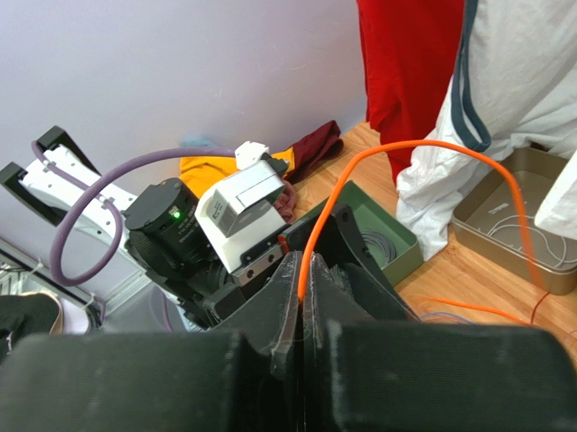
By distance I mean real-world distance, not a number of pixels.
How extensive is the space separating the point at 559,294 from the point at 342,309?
21.97 inches

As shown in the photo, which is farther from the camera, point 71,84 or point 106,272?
point 106,272

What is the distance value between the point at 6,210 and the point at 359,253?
71.1 cm

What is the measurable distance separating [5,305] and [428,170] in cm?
103.7

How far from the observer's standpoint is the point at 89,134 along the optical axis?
28.80 inches

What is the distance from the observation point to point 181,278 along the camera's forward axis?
0.343 meters

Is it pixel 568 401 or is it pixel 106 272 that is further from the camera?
pixel 106 272

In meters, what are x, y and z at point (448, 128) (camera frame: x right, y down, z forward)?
(0.208, -0.113, 0.492)

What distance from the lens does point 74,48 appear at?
2.166 feet

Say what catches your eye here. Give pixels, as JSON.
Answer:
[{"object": "orange cable", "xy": [428, 143]}]

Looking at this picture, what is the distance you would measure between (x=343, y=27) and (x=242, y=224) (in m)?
0.761

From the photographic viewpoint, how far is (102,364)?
0.033 meters

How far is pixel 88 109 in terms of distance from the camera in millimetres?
712

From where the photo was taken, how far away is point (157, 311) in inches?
32.05

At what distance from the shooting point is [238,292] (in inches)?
9.92

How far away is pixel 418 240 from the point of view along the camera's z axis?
590mm

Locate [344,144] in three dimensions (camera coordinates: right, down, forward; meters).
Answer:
(0.133, -0.167, 0.906)

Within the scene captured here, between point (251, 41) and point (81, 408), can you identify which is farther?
point (251, 41)
